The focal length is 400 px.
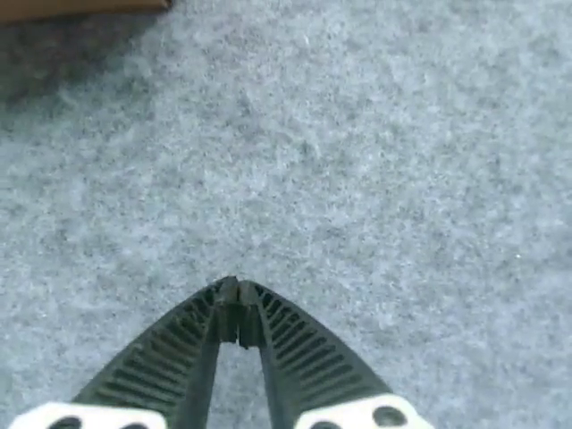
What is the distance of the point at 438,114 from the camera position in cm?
14.3

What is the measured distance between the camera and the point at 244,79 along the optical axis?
152 millimetres

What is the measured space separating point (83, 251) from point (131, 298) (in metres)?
0.03

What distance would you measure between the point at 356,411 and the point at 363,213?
7.6 cm

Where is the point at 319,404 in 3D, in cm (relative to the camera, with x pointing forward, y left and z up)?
(7.9, -0.8, -3.8)

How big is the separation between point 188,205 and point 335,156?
5.5cm

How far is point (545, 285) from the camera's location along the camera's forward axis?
130mm

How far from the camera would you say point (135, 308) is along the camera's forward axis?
5.54 inches

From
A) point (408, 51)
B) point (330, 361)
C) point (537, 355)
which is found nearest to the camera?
point (330, 361)

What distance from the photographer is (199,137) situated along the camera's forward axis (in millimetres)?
150

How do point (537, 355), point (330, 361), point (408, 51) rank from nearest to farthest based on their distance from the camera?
point (330, 361) < point (537, 355) < point (408, 51)

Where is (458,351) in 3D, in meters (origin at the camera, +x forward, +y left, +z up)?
(0.129, -0.057, -0.046)

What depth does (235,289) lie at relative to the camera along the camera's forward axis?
119mm

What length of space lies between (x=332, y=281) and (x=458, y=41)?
0.10 m

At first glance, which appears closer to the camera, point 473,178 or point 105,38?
point 473,178

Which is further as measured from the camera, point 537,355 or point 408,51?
point 408,51

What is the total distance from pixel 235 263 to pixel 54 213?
0.231ft

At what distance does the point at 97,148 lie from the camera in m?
0.15

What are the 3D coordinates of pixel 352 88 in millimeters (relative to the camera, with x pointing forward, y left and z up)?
(147, -26, 43)

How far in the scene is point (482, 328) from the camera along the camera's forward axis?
0.426 feet

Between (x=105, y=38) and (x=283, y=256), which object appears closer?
(x=283, y=256)

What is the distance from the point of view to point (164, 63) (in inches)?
6.15
